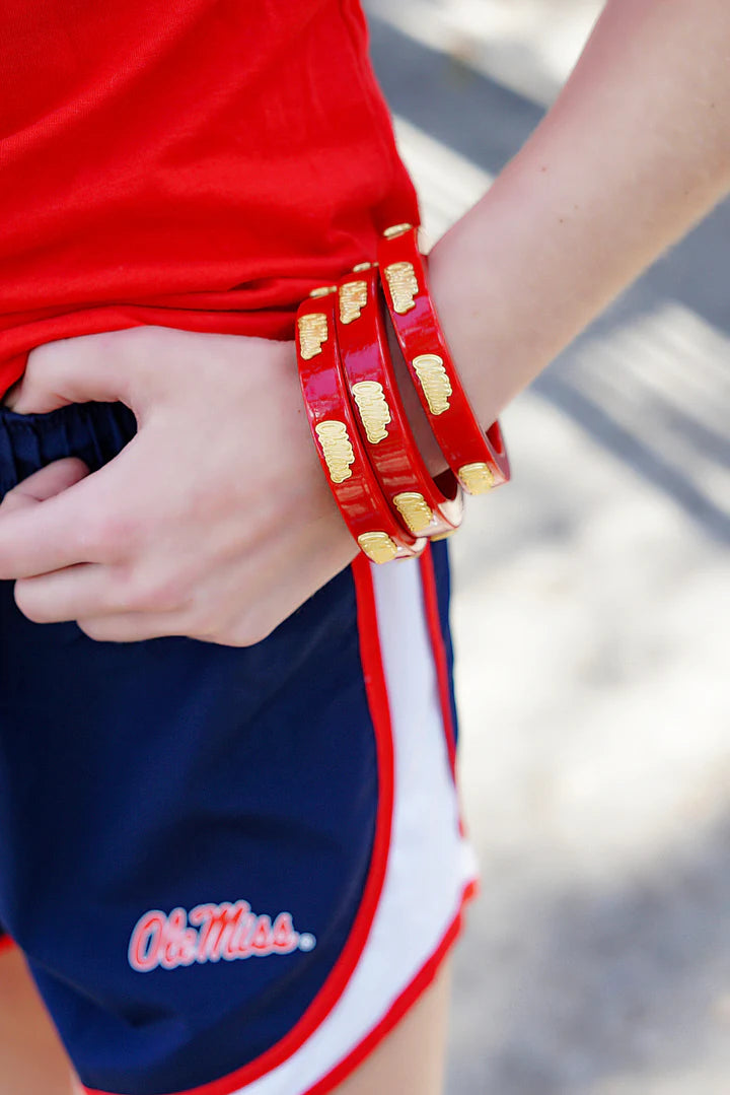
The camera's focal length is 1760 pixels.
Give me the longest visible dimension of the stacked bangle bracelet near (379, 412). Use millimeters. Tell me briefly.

The actual length of the stacked bangle bracelet near (379, 412) is close to 71mm.

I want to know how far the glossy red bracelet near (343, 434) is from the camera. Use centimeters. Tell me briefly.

The z-distance from the camera to the glossy red bracelet near (343, 434) is 41.6cm.

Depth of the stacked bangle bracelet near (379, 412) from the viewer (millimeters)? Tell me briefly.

In this image, the depth of the stacked bangle bracelet near (379, 412) is roughly 419mm.

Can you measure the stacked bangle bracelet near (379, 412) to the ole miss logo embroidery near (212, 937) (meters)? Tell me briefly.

Straight-line distance, the stacked bangle bracelet near (379, 412) to the ole miss logo embroidery near (212, 937): 0.151m.

